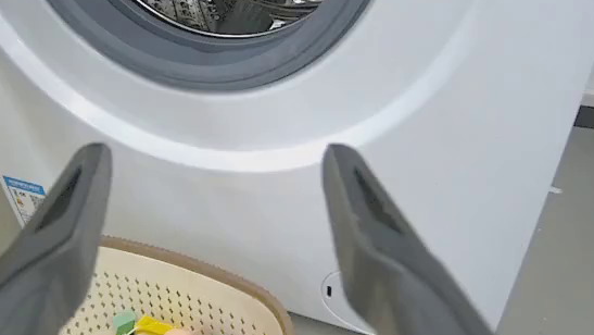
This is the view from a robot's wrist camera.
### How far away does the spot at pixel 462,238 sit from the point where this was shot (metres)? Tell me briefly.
Close to 0.493 meters.

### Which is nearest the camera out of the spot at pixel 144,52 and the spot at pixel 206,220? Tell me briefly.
The spot at pixel 144,52 is closer.

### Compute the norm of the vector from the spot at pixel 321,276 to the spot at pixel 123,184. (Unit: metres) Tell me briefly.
I'd say 0.237 meters.

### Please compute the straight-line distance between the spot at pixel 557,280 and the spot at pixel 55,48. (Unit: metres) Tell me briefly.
They're about 0.660 meters apart.

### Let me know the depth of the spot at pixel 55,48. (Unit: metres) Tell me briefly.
About 0.508 meters from the camera.

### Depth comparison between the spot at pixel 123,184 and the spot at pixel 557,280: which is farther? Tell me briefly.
The more distant is the spot at pixel 557,280.

